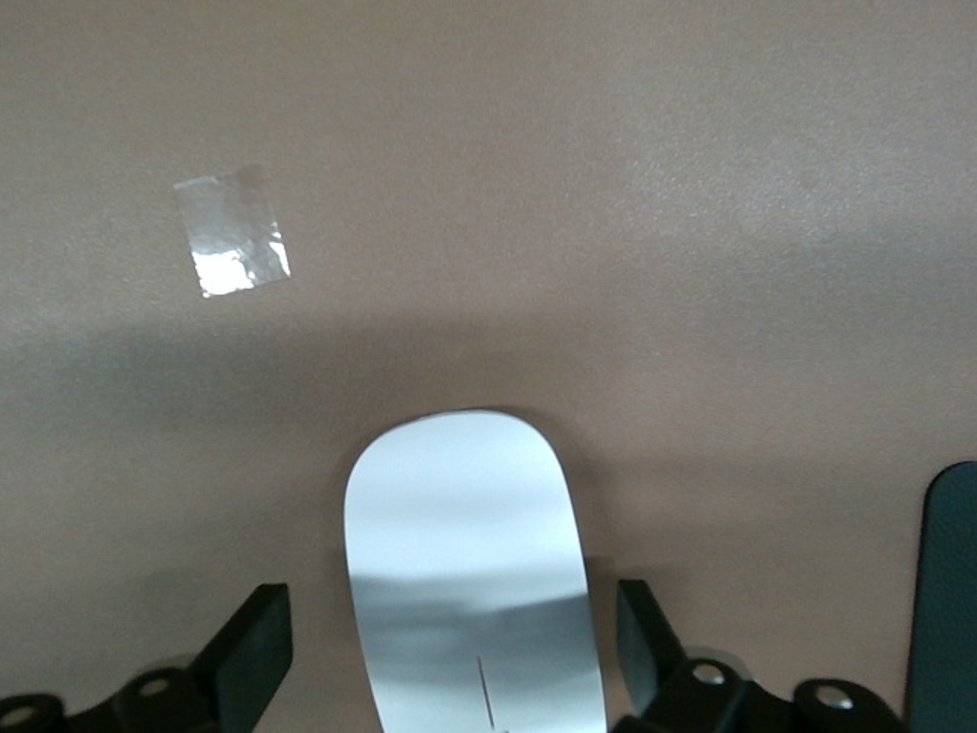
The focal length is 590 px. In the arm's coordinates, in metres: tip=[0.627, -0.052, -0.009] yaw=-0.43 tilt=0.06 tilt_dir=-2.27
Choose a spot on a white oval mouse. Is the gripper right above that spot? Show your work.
White oval mouse: at (466, 565)
Where the gripper would land: (456, 596)
Offset right in the image ≈ 0.005 m
Offset up in the image ≈ 0.016 m
Image right, in the arm's axes = (cos(yaw), sin(yaw)) = (cos(-0.43), sin(-0.43)) = (0.909, -0.417)
Image up, in the arm's axes = (-sin(yaw), cos(yaw)) = (0.417, 0.909)
Move = offset right × image right + offset up × image up = 0.005 × (0.909, -0.417) + 0.016 × (0.417, 0.909) = (0.011, 0.012) m
Target = tip + move = (0.627, -0.052) + (0.011, 0.012) = (0.638, -0.040) m
Distance to move = √(0.011² + 0.012²) = 0.016 m
Lined up (within 0.02 m)? 0.016 < 0.02, so yes
